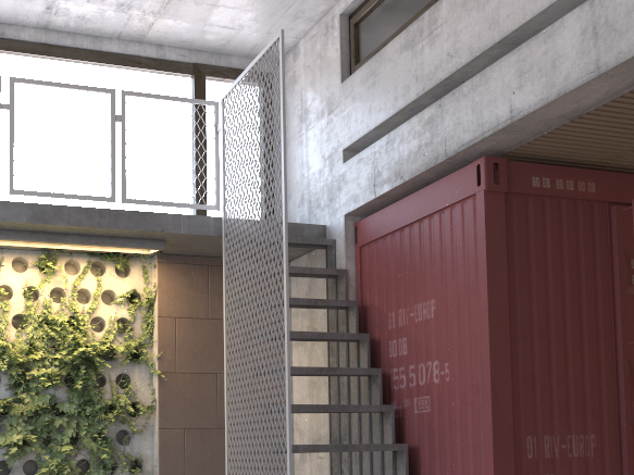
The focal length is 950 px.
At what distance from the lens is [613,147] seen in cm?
660

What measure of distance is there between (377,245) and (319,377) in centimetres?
138

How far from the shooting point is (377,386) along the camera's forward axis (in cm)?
736

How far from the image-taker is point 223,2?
8.52 metres

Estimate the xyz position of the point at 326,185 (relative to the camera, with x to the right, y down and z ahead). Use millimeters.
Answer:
(80, -443, 8511)

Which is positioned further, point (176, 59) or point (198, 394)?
point (176, 59)

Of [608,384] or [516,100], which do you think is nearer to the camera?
[516,100]

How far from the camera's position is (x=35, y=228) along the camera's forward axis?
7587 millimetres

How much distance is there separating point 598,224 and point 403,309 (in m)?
1.51

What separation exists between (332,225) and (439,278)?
1695mm

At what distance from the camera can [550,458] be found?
6259 millimetres

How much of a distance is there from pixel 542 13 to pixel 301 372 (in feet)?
9.59

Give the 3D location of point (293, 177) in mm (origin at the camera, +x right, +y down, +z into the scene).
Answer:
(-233, -554, 9238)

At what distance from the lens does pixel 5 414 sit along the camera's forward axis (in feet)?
26.6

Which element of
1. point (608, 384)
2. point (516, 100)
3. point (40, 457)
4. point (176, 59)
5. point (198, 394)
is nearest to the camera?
point (516, 100)

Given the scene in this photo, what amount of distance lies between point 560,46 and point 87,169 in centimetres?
463

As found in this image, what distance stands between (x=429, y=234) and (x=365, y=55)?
191cm

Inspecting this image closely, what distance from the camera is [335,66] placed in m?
8.53

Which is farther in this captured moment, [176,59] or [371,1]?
[176,59]

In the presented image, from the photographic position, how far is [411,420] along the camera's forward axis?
7065 mm

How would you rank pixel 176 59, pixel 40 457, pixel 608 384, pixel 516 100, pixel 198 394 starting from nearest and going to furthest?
pixel 516 100 → pixel 608 384 → pixel 40 457 → pixel 198 394 → pixel 176 59

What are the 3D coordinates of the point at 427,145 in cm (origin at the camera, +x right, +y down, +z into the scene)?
(78, -64, 696)

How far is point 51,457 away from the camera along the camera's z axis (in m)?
7.94
